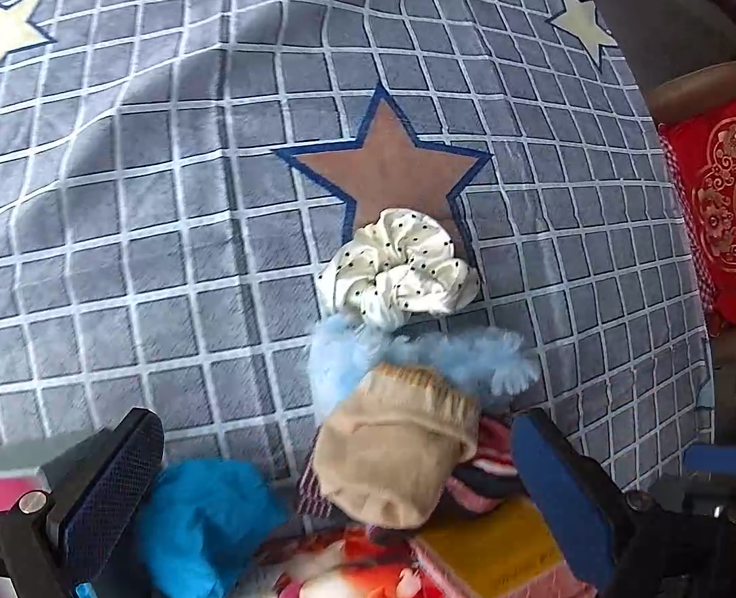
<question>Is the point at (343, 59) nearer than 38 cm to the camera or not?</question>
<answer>Yes</answer>
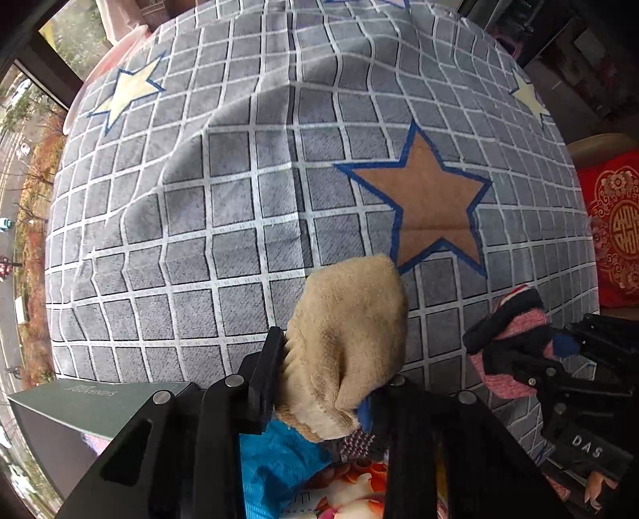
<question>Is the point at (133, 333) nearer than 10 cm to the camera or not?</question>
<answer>No</answer>
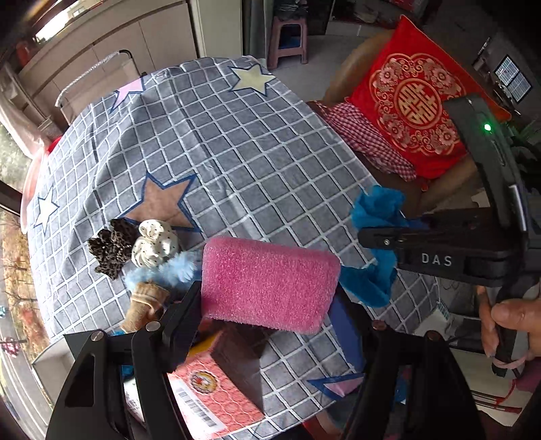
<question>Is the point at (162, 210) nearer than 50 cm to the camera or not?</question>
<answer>Yes</answer>
